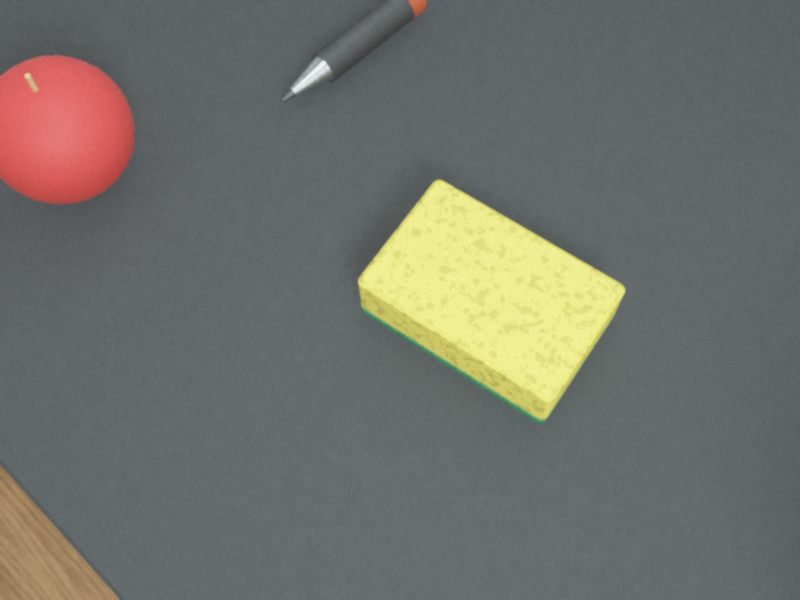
Find the distance between the surface at (734, 151) and the marker @ (355, 44).
a. 20 cm b. 10 cm
a

Find the distance between the surface at (261, 167) and the sponge @ (489, 299).
a. 9 cm b. 15 cm
b

Find the distance between the surface at (553, 322) and the surface at (49, 418).
a. 11 cm b. 5 cm c. 23 cm
c

Find the distance between the surface at (13, 328) and the surface at (321, 69).
a. 39 cm b. 20 cm c. 76 cm d. 149 cm
b

Is it the marker @ (355, 44) or the sponge @ (489, 299) that's closer to the camera?
a. the sponge b. the marker
a

How far from the camera would you say the surface at (261, 167) is?
a. 71 cm b. 51 cm
b

what depth is the surface at (553, 322) at
a. 21 cm b. 43 cm c. 5 cm d. 10 cm
b

